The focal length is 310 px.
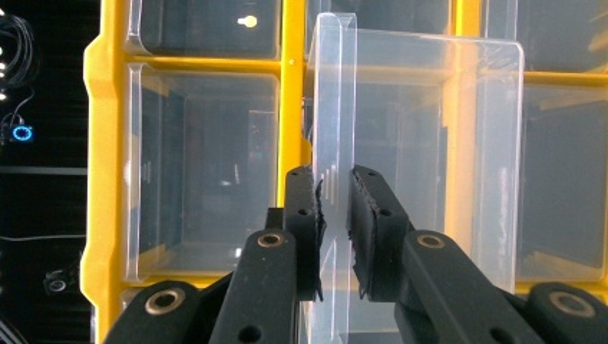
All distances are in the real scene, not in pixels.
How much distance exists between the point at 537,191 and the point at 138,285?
0.229m

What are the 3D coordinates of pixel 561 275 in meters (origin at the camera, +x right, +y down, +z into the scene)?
(0.148, 0.060, 0.178)

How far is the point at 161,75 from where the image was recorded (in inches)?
6.75

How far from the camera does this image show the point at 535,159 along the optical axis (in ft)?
0.580

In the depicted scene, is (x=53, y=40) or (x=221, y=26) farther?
(x=53, y=40)

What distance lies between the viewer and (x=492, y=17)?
0.547ft

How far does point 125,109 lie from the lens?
16.2 cm

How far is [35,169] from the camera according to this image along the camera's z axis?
1.770m

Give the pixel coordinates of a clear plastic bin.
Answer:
(430,144)

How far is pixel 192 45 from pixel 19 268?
7.476 feet

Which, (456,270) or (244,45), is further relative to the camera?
(244,45)

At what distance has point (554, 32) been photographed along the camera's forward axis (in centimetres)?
17.7

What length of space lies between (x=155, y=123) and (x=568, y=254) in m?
0.247

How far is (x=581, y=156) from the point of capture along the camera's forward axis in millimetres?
178

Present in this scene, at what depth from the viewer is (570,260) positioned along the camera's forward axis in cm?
17.7

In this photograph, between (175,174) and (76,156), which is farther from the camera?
(76,156)

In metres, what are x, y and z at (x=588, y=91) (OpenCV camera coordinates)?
(0.163, -0.047, 0.178)
